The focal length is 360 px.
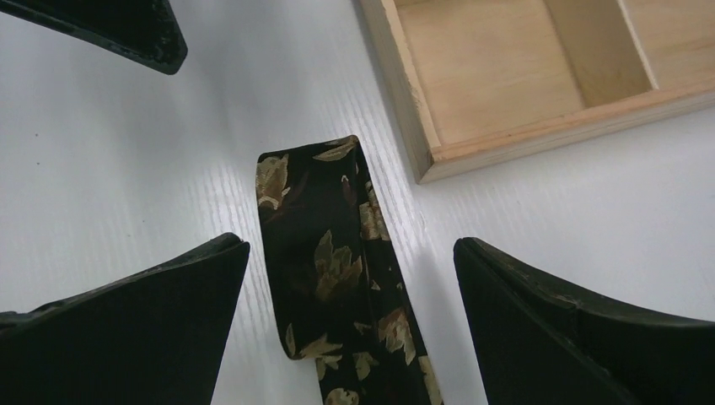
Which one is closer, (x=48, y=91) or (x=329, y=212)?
(x=329, y=212)

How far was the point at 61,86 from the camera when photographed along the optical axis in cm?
22.6

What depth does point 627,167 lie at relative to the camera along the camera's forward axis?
21.0cm

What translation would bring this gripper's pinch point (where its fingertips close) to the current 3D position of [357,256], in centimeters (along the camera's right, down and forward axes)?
(0.4, 0.4, -0.2)

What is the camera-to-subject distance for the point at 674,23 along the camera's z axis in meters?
0.21

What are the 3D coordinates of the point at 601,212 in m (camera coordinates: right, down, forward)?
(0.141, 0.006, 0.206)

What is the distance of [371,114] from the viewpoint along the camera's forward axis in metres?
0.22

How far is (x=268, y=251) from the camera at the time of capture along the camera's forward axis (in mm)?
149

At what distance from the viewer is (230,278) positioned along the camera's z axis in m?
0.14

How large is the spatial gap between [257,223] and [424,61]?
13.9 centimetres

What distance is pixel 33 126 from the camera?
22.2 cm

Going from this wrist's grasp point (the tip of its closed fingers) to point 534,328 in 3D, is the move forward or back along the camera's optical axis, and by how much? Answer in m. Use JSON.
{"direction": "back", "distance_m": 0.063}

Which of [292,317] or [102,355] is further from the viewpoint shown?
[292,317]

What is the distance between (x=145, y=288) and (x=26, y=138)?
20.8cm

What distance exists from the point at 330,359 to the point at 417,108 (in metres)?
0.13

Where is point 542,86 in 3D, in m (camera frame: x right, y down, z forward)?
(0.112, -0.068, 0.215)

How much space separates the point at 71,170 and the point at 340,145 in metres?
0.17

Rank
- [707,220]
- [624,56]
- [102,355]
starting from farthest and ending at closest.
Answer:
1. [707,220]
2. [624,56]
3. [102,355]

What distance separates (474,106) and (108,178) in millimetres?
222

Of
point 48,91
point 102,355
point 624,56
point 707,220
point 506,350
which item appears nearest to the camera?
point 102,355

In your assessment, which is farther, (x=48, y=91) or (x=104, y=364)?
(x=48, y=91)

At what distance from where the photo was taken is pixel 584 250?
203 millimetres

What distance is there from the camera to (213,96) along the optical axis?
22.2cm

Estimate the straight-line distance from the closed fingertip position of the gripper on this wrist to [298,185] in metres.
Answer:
0.03

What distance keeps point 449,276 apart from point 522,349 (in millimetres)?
110

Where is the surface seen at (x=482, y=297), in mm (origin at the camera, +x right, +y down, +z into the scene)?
(42, 32, 120)

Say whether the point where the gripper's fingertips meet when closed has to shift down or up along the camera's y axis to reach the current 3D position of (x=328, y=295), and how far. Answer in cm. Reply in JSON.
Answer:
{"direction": "down", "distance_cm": 2.1}
